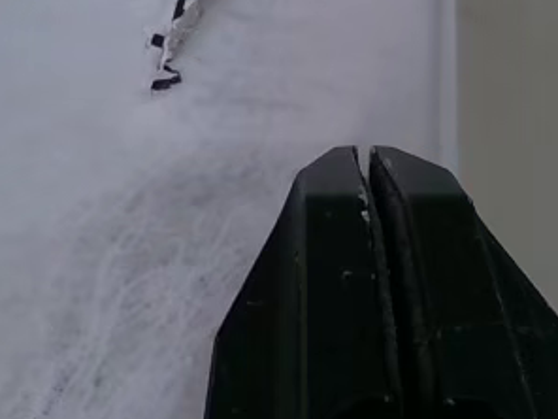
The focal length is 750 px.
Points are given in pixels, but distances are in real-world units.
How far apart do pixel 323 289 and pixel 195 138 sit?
0.045 meters

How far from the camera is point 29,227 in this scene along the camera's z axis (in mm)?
99

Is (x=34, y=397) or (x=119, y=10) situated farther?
(x=119, y=10)

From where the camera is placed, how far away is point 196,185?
0.103 meters

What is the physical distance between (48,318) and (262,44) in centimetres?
5.2

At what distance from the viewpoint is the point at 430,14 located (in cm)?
13.3

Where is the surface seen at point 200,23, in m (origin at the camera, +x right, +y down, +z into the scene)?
(-0.013, -0.030, 0.117)

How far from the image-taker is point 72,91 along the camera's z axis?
109 mm

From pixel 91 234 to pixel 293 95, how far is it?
0.120 feet

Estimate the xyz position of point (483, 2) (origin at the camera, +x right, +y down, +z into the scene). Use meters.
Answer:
(0.036, -0.036, 0.127)

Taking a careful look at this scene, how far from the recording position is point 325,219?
0.076 meters

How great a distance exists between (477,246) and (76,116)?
0.205ft

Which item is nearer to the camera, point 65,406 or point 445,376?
point 445,376

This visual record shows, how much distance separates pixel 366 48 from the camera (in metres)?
0.122

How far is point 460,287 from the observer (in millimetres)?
67

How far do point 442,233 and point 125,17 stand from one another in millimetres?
67

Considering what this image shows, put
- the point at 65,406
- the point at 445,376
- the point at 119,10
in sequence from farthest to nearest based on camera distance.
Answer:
the point at 119,10 → the point at 65,406 → the point at 445,376

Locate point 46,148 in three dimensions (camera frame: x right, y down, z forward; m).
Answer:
(-0.033, -0.009, 0.104)

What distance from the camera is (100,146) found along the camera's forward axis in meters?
0.105

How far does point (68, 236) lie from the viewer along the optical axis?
0.099m

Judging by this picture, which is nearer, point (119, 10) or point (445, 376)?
point (445, 376)

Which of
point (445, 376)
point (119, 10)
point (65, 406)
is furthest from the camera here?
point (119, 10)
